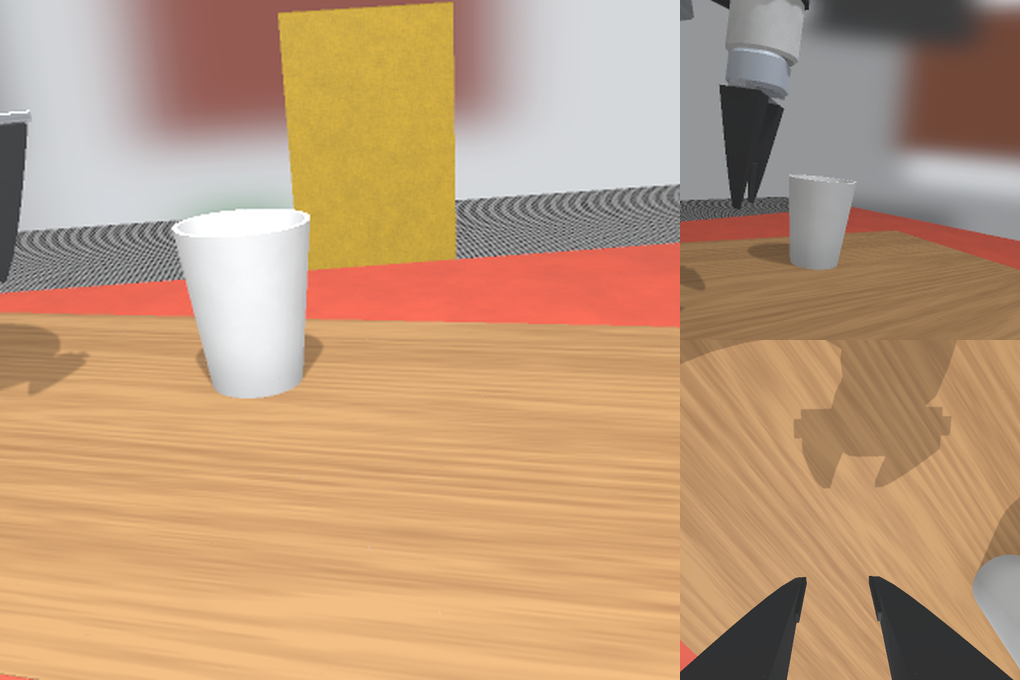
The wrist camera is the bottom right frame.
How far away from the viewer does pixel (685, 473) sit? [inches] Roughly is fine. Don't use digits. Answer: nine inches
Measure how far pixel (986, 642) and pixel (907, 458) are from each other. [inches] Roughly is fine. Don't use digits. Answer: eight inches
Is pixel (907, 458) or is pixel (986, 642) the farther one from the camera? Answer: pixel (986, 642)
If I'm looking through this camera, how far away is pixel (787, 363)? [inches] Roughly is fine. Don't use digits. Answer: nine inches
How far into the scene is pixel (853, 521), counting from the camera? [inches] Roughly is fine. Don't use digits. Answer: ten inches
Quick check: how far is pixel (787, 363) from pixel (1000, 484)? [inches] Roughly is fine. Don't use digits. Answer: eight inches
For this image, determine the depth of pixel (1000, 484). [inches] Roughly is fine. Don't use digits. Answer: ten inches
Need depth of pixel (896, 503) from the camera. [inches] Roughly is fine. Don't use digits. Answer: ten inches
